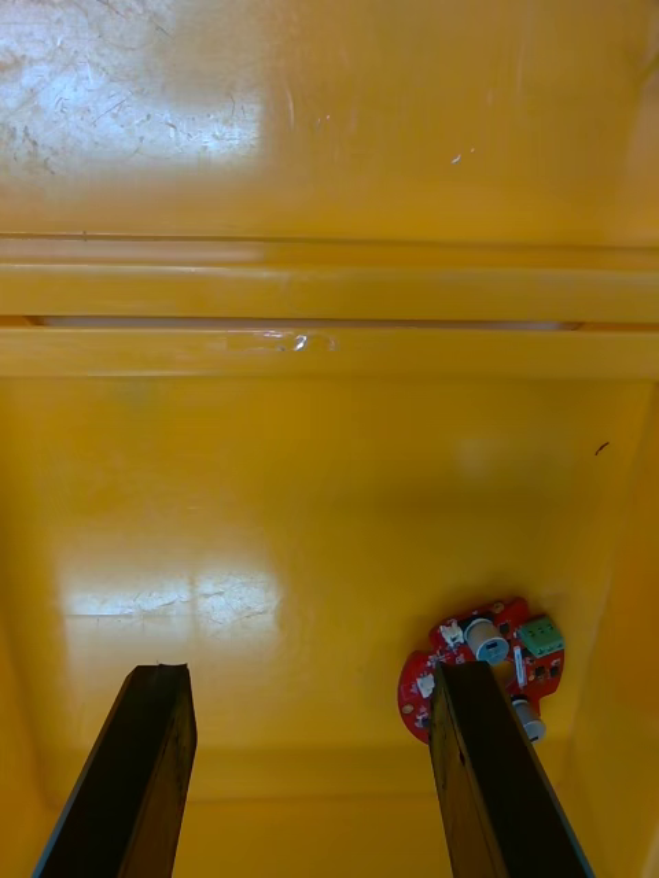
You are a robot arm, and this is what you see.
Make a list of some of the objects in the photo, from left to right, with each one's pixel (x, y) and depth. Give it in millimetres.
- yellow plastic bin: [328, 334]; 156 mm
- red circuit board: [533, 678]; 280 mm

